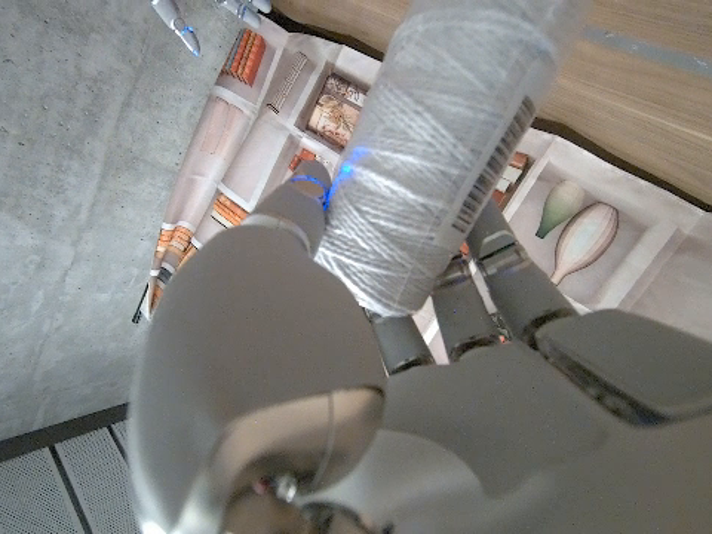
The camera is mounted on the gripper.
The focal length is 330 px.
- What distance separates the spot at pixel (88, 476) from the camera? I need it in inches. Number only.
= 42.7
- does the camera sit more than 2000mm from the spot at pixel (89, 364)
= No.
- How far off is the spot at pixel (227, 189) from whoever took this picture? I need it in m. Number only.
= 0.823
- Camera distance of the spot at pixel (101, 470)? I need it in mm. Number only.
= 1126
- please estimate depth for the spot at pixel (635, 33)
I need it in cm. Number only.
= 31.6
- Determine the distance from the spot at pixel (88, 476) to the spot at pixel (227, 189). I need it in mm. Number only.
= 1121
